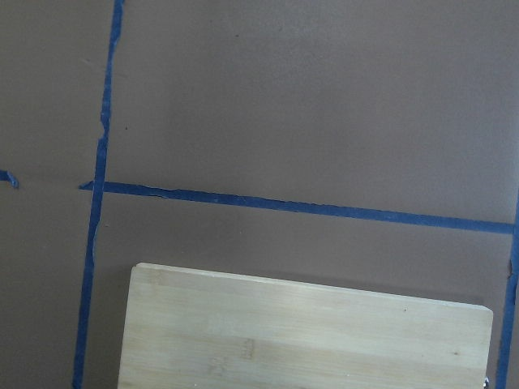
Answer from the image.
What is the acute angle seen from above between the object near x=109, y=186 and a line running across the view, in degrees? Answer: 6°.
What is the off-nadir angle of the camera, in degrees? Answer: 1°.
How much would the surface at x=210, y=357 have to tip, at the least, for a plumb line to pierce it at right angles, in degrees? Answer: 1°.
